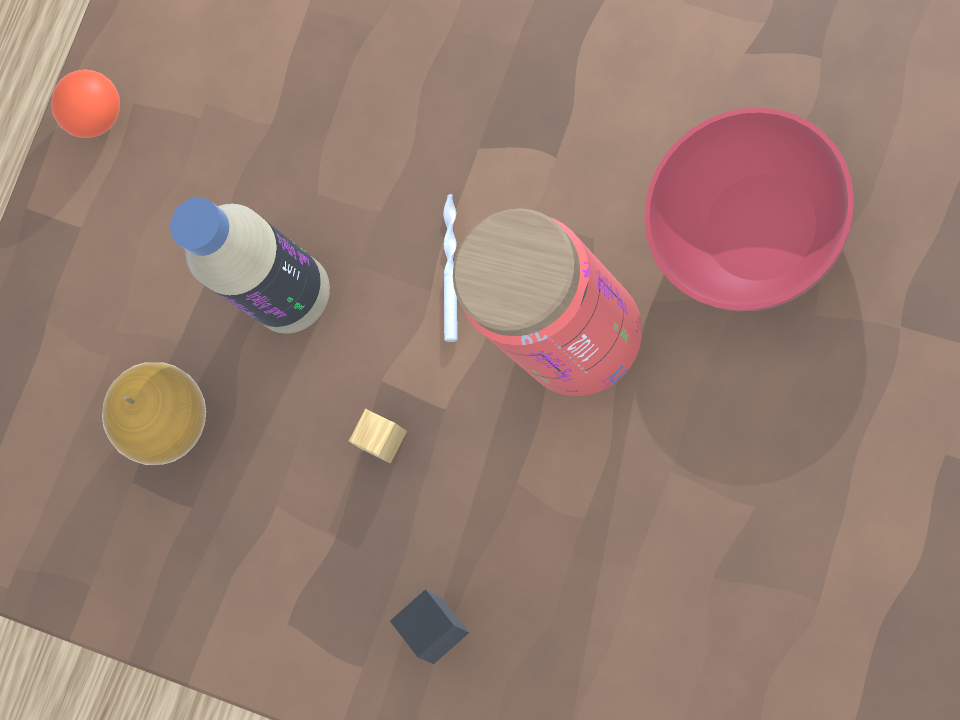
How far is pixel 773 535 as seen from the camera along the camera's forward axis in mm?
1306

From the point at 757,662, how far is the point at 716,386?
0.158 metres

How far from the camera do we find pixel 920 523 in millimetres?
1282

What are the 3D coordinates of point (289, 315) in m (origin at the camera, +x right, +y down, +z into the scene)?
(-0.112, -0.026, 1.406)

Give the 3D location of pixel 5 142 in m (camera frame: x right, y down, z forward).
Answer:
(-0.454, -0.208, 2.280)

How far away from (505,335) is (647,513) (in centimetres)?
15.0

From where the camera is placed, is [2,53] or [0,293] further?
[2,53]

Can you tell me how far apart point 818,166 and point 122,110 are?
455 millimetres

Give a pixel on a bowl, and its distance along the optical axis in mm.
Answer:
[749, 209], 1356 mm

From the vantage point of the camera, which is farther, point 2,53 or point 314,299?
point 2,53

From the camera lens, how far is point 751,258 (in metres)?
1.348

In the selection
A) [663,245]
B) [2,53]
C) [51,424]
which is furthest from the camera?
[2,53]

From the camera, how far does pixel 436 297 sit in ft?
4.620

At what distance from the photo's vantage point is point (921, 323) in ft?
4.300

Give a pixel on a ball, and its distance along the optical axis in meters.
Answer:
(85, 103), 1.475 meters

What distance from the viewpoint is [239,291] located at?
4.441 feet

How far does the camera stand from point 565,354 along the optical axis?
4.208 feet

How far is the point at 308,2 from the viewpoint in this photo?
4.886ft

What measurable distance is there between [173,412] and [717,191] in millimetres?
341
